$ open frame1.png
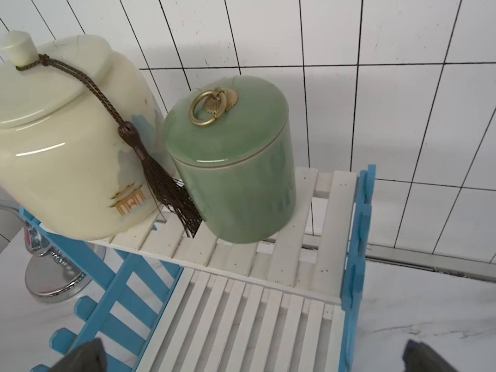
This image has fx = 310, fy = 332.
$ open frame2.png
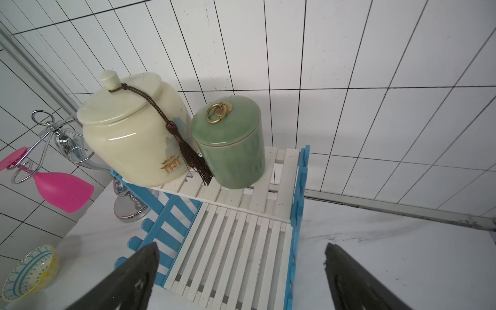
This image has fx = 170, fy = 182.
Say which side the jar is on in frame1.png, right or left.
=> Left
